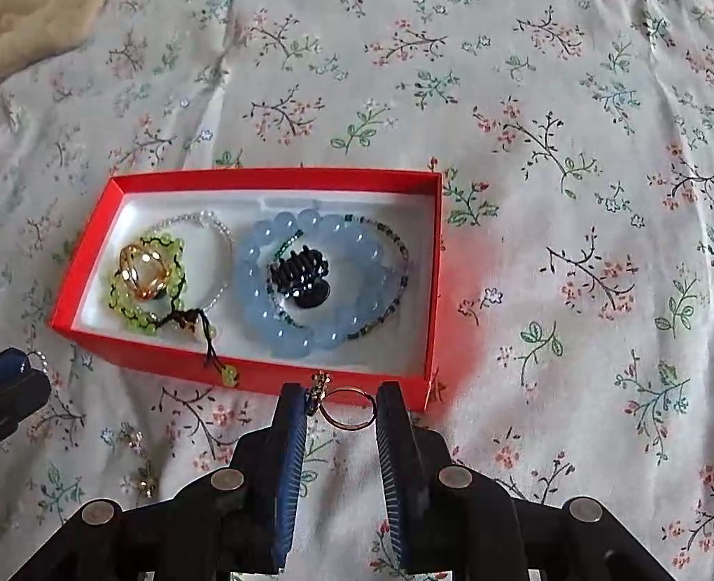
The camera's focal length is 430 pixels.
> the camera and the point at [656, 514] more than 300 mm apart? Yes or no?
no
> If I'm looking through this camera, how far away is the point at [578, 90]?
about 24.6 cm
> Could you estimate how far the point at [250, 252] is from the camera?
about 19.5 cm
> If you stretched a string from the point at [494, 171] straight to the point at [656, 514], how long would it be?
about 20.7 cm
